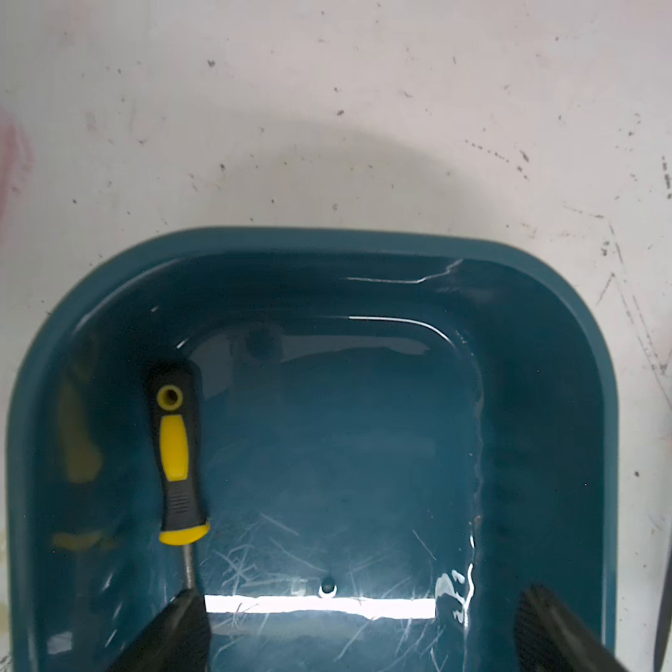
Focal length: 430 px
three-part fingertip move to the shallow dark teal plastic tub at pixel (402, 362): right: 2 cm; up: 1 cm; forward: 10 cm
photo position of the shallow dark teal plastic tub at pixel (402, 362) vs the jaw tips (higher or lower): higher
